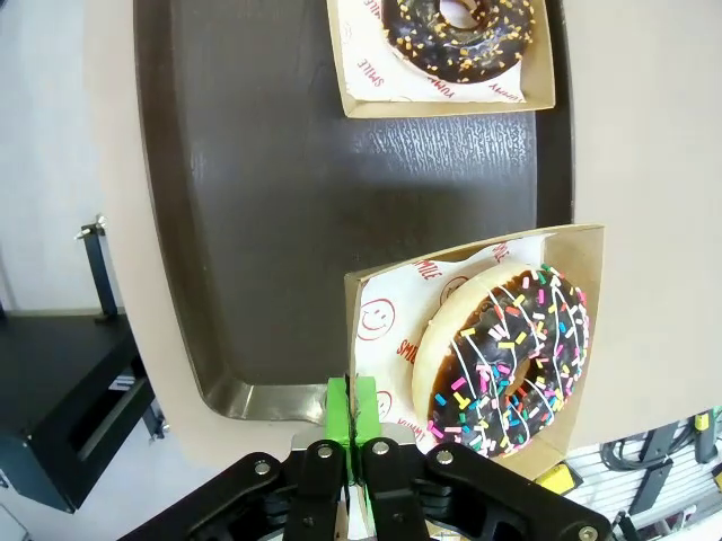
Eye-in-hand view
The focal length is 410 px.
distance the tray at [282, 225] and point [441, 206]
Answer:
11.3 cm
Where along the depth axis is the tray at [282, 225], counting from the camera?
Answer:
28.6 cm
ok so point [203, 453] and point [536, 457], which one is further away from the camera in this shot
Answer:
point [203, 453]
Does point [441, 206] or point [124, 467] sit farther from the camera?
Answer:
point [124, 467]
the camera and point [674, 386] more than 80 cm apart?
Answer:
no
